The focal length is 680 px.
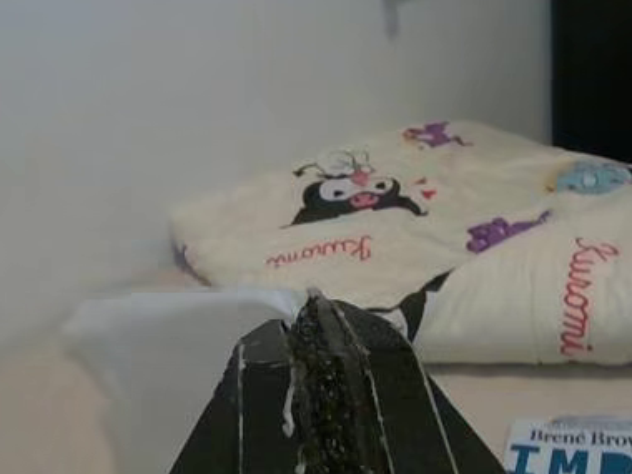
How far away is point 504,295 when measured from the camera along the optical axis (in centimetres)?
70.0

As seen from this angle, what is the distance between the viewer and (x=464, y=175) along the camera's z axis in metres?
1.07

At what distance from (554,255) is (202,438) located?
0.70 metres

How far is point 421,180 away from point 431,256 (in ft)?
0.71

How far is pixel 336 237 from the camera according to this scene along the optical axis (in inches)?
37.41

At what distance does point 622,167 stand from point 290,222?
0.48 m

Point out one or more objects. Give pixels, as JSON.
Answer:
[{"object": "thin white tissue", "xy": [163, 368]}]

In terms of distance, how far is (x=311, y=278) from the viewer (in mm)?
879

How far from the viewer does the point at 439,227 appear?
937mm

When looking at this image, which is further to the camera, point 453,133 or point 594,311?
point 453,133

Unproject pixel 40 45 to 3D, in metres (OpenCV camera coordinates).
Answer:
(-0.354, -0.246, 0.851)

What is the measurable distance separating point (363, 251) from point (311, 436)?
2.788ft

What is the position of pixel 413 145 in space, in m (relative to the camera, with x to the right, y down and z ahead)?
(0.162, -0.153, 1.181)

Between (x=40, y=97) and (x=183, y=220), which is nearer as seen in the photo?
(x=40, y=97)

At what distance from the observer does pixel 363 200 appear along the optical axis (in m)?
1.04

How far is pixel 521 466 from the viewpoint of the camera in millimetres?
590

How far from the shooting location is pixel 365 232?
37.62 inches
